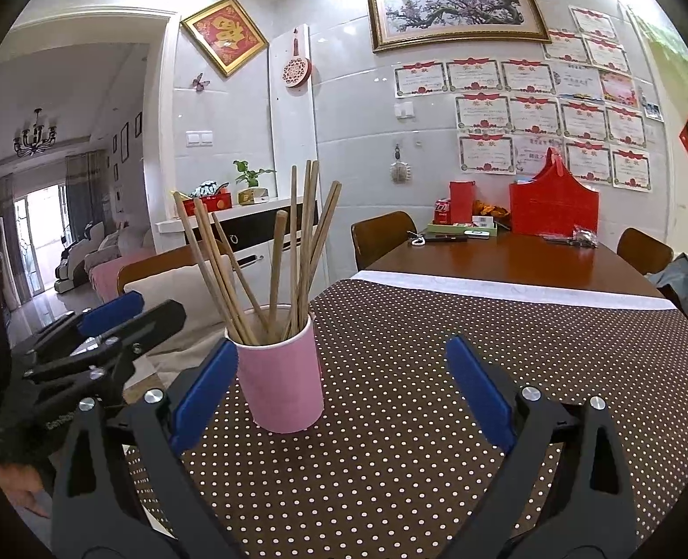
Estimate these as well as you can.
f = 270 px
Q: At what distance from the camera does point (148, 246) appear? Report lengths in mm. Tell me briefly.
A: Depth: 2331 mm.
Q: distance camera point (388, 143)
Report lengths in mm. Tell me briefly.
A: Close to 1288 mm.
Q: dist point (148, 246) to point (388, 143)? Report lengths in mm. Tell me briefly.
A: Approximately 2560 mm.
Q: Point (421, 87) — depth? Report lengths in mm. Tell me briefly.
A: Estimated at 1079 mm.
Q: how far apart point (285, 425) and point (421, 87)
Report lengths in mm. Tell me briefly.
A: About 1460 mm.
